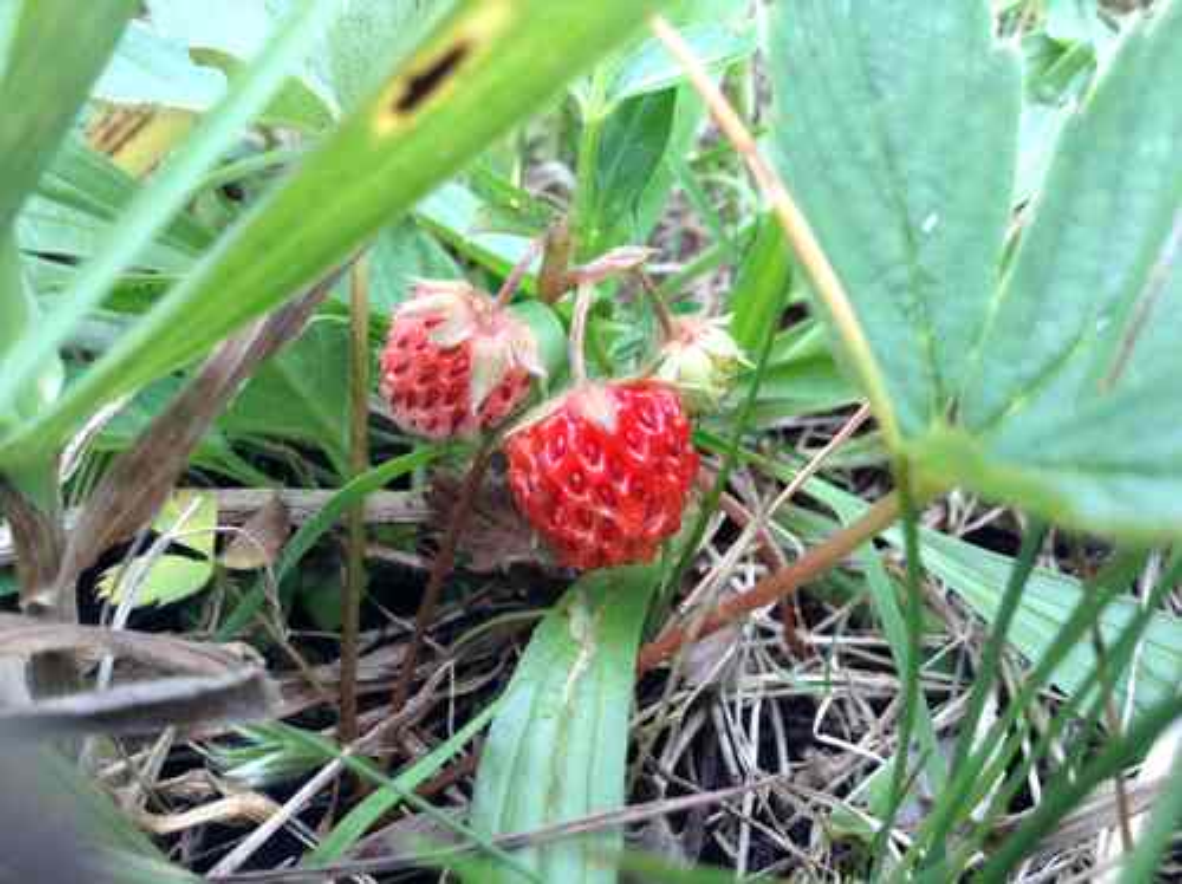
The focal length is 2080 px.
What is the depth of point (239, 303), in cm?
11.8
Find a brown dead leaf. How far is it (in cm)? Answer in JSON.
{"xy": [178, 436], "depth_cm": 13.7}
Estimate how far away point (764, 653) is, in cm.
18.0
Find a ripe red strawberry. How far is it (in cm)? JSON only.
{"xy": [606, 471], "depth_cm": 15.7}
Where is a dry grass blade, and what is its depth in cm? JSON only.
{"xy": [788, 218], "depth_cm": 12.7}
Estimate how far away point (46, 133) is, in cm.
12.3
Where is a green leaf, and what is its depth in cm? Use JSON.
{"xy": [322, 528], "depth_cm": 16.5}
